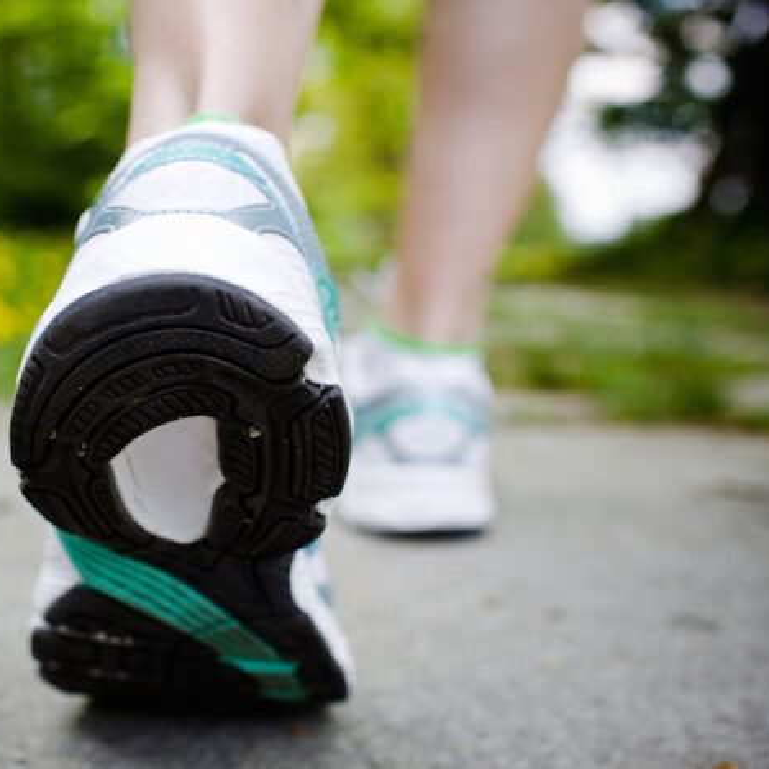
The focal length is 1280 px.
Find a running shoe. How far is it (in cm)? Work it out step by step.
Position in the image: (189, 433)
Edges: (179, 699), (194, 128)
Size in pixels = √((194 - 179)² + (699 - 128)²) = 571 px
Actual size ≈ 14.5 cm
Distance from the camera = focal length × actual size / size in pixels = 1280 × 14.5 / 571 = 32.5 cm
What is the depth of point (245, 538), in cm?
33.0
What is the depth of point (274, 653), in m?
0.350
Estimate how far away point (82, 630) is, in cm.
34.6
